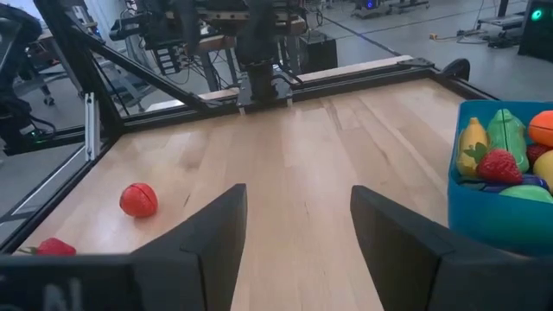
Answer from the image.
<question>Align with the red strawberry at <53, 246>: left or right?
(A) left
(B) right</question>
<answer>(A)</answer>
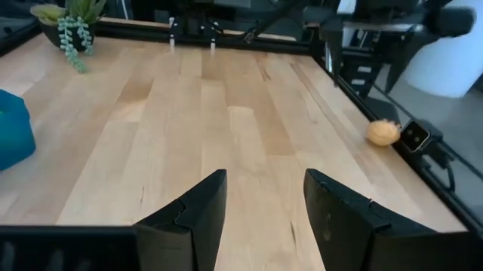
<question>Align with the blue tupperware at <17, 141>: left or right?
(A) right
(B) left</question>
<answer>(B)</answer>
